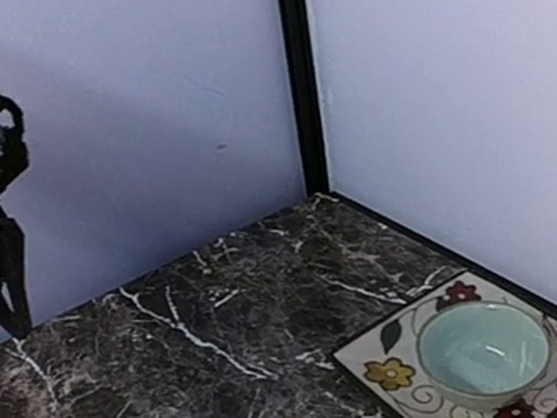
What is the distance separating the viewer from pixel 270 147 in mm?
875

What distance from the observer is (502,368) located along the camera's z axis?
0.455 m

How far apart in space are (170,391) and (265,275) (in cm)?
21.4

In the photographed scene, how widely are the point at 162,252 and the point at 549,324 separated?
0.547 metres

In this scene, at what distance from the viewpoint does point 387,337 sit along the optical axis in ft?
1.841

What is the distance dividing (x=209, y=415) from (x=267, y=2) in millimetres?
574

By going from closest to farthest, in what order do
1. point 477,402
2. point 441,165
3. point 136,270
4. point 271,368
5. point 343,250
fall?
point 477,402
point 271,368
point 441,165
point 343,250
point 136,270

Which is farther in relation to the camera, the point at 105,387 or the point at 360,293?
the point at 360,293

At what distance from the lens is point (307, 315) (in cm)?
63.6

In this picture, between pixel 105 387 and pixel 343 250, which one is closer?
pixel 105 387

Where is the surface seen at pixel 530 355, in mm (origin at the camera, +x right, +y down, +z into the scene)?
(219, 128, 444)

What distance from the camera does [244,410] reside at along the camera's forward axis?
523mm

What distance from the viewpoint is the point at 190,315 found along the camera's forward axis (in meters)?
0.666

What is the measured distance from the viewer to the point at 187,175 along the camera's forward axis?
811mm

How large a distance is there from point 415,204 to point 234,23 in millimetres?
363

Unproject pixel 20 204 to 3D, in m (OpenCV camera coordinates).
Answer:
(-0.338, -0.007, 0.681)

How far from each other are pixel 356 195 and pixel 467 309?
1.295ft

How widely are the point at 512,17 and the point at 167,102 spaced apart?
1.512 feet

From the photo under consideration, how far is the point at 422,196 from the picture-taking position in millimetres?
739

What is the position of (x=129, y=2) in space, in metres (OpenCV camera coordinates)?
(-0.194, -0.267, 0.677)

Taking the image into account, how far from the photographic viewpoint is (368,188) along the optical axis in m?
0.840

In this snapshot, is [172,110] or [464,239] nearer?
[464,239]

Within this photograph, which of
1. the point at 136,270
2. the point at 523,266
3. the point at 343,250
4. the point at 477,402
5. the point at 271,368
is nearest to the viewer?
the point at 477,402
